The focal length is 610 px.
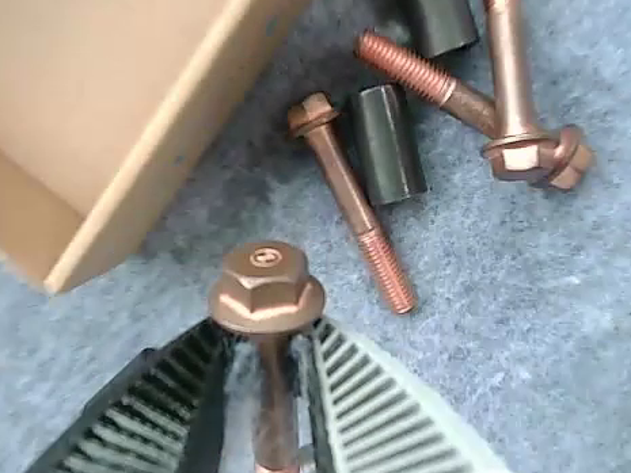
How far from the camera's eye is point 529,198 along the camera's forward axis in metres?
0.19

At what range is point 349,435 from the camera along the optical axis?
9.2 cm

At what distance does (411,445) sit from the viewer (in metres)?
0.09

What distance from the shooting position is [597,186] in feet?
0.62

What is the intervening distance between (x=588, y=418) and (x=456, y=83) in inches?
4.62

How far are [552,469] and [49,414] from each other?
7.17 inches

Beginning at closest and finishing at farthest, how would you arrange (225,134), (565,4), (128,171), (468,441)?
(468,441) < (128,171) < (565,4) < (225,134)

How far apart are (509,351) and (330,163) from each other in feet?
0.28

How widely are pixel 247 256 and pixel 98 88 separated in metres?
0.11

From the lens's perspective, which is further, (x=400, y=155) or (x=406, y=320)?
(x=406, y=320)

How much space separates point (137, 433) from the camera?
3.61 inches

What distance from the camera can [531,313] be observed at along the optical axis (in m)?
0.20

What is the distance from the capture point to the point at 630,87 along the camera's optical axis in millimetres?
183

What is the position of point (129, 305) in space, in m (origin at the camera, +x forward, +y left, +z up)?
(0.218, 0.067, -0.025)

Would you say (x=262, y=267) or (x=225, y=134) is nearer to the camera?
(x=262, y=267)

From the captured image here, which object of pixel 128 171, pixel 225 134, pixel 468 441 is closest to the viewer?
pixel 468 441

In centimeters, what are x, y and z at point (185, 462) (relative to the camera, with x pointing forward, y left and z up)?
(8.8, 1.9, -3.3)

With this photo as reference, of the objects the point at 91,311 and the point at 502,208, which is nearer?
the point at 502,208

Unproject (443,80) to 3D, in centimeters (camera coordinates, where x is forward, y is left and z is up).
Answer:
(17.3, -3.6, 4.4)

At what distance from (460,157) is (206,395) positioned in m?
0.12

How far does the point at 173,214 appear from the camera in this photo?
20.9 centimetres

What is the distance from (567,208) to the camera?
193mm

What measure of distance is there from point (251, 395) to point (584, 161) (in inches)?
4.59
